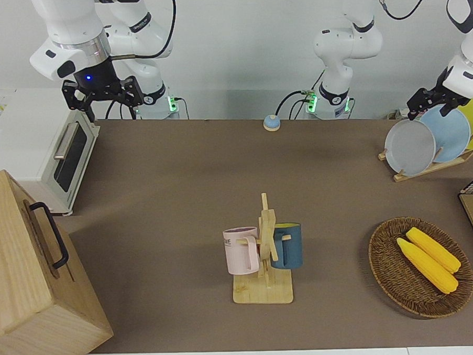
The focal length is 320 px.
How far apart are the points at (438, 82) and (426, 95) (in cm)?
3.8
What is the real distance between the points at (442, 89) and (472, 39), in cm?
12.3
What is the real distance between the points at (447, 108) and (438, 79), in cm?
12.4
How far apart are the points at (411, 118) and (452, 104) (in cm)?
9.4
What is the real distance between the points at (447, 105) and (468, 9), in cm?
27.3
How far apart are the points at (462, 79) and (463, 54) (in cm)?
5.1
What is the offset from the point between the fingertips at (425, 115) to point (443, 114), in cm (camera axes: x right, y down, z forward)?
4.4, -0.2, -0.4
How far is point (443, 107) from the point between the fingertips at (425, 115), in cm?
4.7
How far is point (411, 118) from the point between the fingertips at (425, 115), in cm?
5.0
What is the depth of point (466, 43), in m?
0.642
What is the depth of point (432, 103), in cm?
77.3
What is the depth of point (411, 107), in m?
0.792
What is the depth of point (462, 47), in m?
0.649
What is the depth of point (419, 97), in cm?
75.9
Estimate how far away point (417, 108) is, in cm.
78.4
